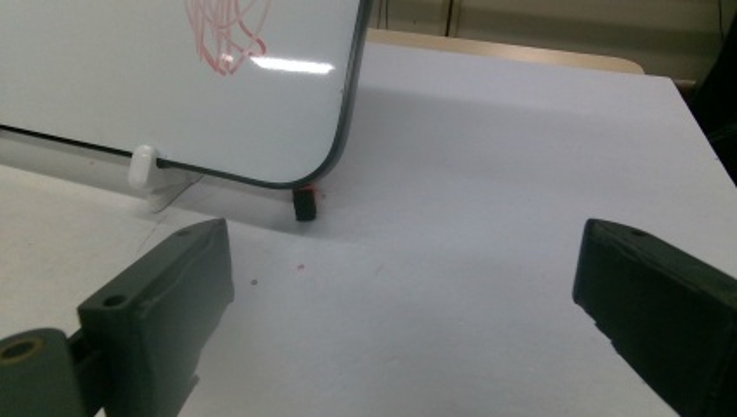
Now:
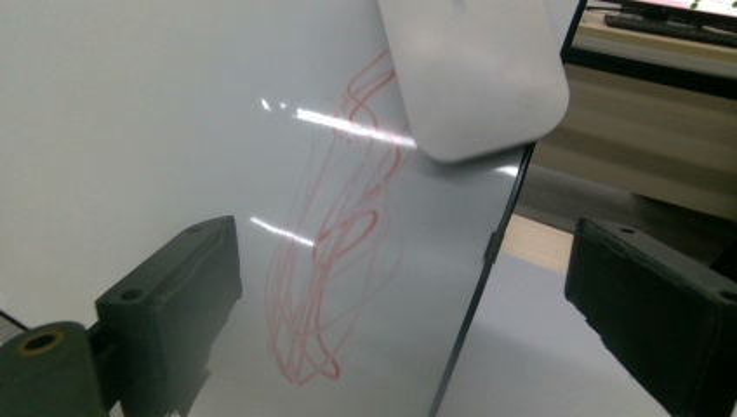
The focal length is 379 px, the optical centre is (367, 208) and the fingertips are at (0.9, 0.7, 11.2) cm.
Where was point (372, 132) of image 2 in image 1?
out of view
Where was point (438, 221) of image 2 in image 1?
out of view
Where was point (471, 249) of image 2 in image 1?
out of view
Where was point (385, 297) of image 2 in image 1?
out of view
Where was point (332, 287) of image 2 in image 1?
out of view
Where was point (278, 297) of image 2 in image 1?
[198, 1]
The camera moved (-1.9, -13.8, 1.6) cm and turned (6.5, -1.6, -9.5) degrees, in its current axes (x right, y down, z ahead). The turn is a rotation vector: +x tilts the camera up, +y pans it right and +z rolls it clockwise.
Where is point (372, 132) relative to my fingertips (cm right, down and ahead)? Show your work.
Same point in image 1: out of view, so can't triangulate
Estimated depth ≈ 18.0 cm
Right of the camera = (x - centre x) × depth / focal length = (372 - 367) × 18.0 / 379 = 0.2 cm
Down from the camera = (y - centre y) × depth / focal length = (132 - 208) × 18.0 / 379 = -3.6 cm
From the fingertips = (right, down, depth) - fingertips = (0.2, -3.6, 18.0) - (0.9, 0.7, 11.2) = (-0.7, -4.3, 6.8) cm
Would closing now pinch that exact spot? no
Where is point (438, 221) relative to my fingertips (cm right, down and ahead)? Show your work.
Same point in image 1: out of view, so can't triangulate
Estimated depth ≈ 17.0 cm
Right of the camera = (x - centre x) × depth / focal length = (438 - 367) × 17.0 / 379 = 3.2 cm
Down from the camera = (y - centre y) × depth / focal length = (221 - 208) × 17.0 / 379 = 0.6 cm
From the fingertips = (right, down, depth) - fingertips = (3.2, 0.6, 17.0) - (0.9, 0.7, 11.2) = (2.3, -0.1, 5.8) cm
Would closing now pinch that exact spot? no
